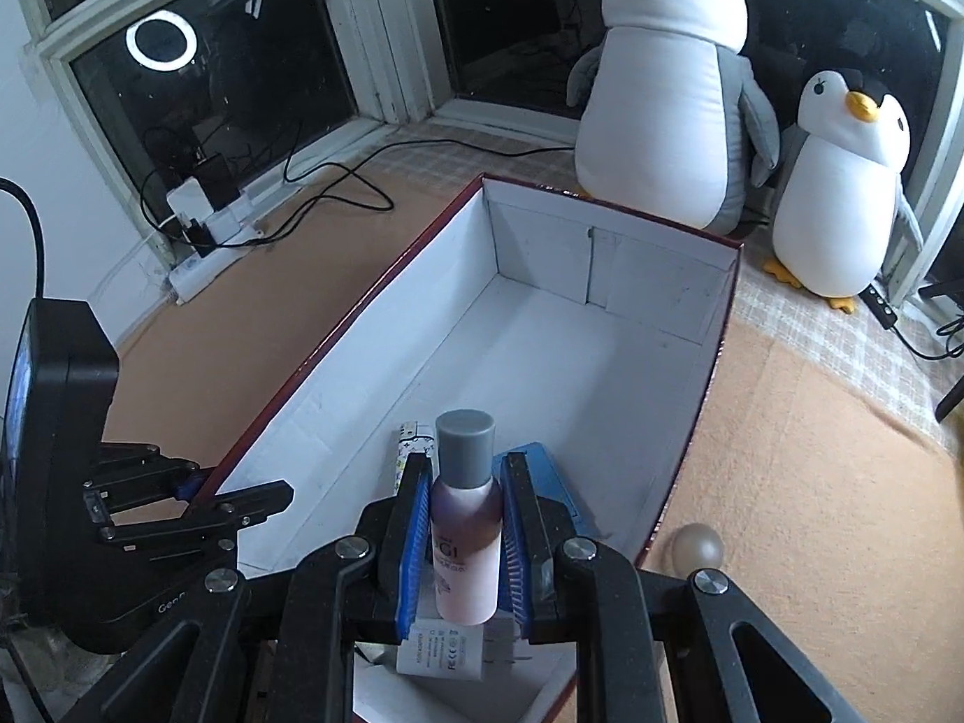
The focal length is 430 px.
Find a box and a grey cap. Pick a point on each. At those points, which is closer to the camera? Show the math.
Box: pixel (561, 315), depth ~ 33.9 cm
Grey cap: pixel (464, 435), depth ~ 10.7 cm
Compare the depths: 10.7 < 33.9
Answer: grey cap
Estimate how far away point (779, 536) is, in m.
0.206
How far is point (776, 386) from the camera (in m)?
0.268
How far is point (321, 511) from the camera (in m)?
0.271
